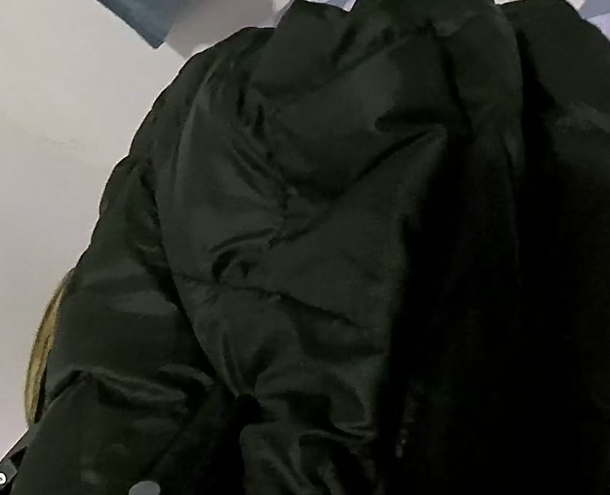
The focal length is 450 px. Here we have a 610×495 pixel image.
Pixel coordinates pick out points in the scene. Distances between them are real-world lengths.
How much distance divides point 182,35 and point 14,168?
0.656 m

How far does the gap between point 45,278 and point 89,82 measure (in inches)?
20.88

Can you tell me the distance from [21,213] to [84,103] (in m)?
0.346

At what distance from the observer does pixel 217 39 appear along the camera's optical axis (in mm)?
827

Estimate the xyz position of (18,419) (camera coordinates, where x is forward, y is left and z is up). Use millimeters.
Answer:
(926, 770, -408)

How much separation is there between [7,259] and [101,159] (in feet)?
1.322

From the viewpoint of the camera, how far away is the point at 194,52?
866 millimetres

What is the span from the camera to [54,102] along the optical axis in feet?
3.435

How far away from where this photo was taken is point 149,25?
0.746 meters

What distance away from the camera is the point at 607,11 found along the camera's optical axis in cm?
14.3

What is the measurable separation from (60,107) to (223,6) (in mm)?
603

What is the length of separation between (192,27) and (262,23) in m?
0.152

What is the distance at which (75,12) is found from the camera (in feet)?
2.621

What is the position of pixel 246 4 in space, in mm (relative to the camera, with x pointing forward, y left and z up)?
(747, 127, 453)

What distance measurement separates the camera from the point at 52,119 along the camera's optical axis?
3.640 ft

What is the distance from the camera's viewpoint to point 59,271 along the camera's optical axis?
1.134 metres

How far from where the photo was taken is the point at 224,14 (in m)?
0.774

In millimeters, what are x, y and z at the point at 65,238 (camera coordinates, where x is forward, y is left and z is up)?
(1166, 701, 43)
